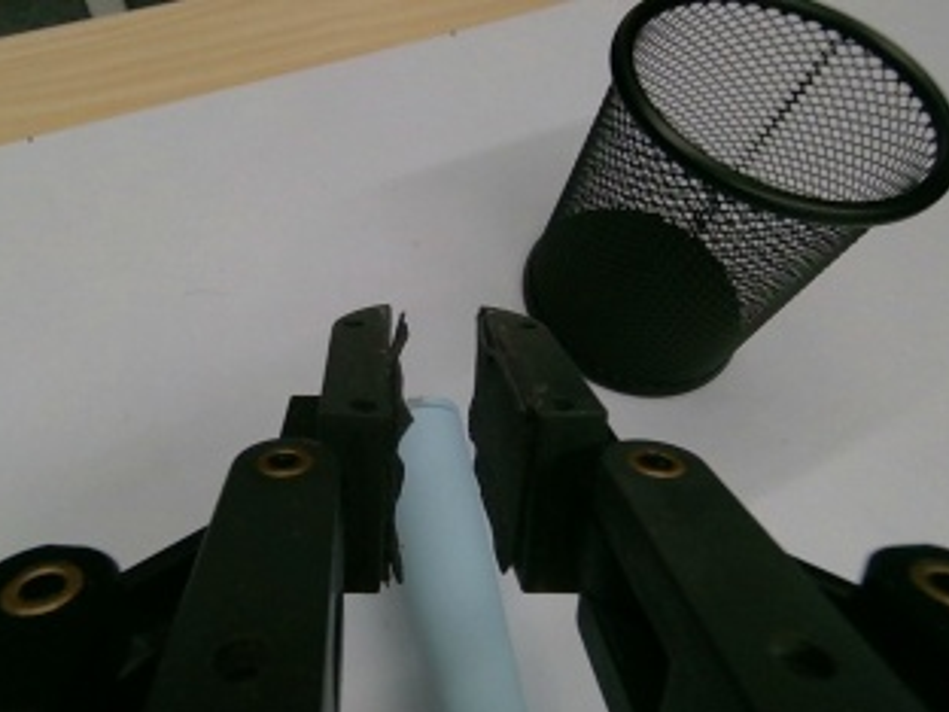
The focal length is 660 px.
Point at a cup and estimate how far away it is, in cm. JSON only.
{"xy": [722, 229], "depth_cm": 16.3}
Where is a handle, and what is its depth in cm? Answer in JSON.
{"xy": [454, 607], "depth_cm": 17.0}
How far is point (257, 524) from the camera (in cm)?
6.5
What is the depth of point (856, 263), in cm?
27.3
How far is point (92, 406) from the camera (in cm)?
21.3
